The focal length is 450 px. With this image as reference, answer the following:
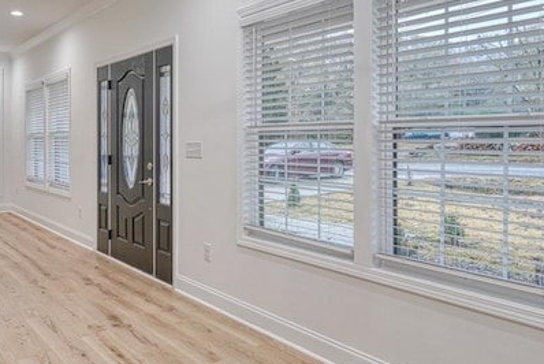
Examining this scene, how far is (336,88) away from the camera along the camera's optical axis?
104 inches

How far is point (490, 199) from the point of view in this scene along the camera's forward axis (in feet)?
6.92

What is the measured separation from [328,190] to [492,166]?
3.01ft

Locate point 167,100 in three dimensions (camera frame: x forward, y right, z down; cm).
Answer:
(393, -94, -73)

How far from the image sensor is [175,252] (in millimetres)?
3894

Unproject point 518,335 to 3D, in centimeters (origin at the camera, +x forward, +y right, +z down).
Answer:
(203, 101, 63)

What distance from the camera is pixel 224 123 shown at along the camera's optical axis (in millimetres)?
3326

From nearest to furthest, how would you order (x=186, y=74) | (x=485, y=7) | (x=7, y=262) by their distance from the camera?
(x=485, y=7) < (x=186, y=74) < (x=7, y=262)

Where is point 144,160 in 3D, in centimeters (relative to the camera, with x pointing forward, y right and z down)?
(426, -124, -21)

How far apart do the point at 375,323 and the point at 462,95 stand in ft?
4.07

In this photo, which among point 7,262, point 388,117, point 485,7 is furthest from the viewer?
point 7,262

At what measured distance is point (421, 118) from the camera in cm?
228

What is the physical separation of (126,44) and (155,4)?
2.09ft

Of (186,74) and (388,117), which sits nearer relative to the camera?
(388,117)

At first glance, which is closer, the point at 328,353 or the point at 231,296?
the point at 328,353

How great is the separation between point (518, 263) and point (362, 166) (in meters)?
0.82

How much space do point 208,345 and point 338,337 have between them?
0.82 meters

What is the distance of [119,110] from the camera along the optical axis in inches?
181

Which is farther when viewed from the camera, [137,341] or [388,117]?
[137,341]

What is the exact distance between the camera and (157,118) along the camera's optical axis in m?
4.05

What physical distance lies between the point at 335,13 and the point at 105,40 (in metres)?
3.15

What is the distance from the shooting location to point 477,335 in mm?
2148

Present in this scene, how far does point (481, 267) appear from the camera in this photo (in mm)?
2189
